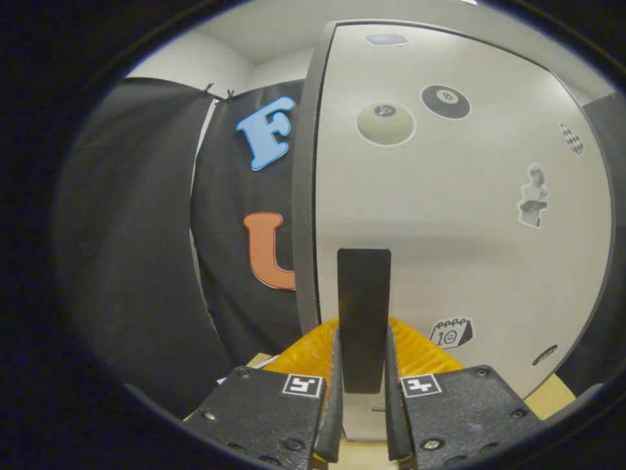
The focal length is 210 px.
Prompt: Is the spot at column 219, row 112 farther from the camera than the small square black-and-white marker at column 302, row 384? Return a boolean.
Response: true

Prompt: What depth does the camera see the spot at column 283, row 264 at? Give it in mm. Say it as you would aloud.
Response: eight hundred seven millimetres

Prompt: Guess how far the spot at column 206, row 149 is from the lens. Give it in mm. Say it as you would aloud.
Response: nine hundred forty-three millimetres

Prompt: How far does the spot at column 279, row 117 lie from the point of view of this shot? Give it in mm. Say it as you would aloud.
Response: seven hundred ninety-two millimetres

